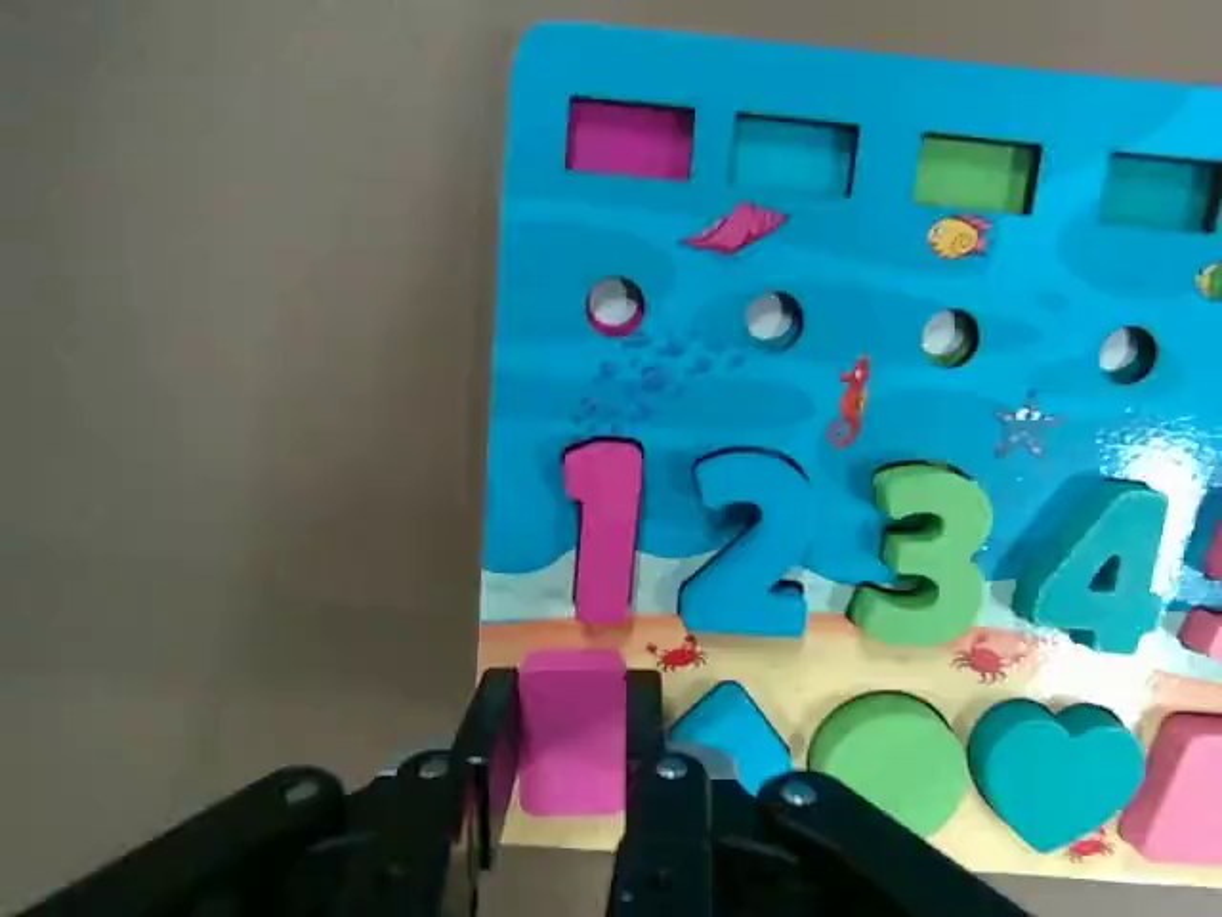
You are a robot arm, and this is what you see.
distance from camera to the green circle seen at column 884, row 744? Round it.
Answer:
Maybe 16 centimetres.
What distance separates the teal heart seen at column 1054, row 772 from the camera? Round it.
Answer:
Somewhere near 16 centimetres.
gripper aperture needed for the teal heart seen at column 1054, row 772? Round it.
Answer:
3 centimetres
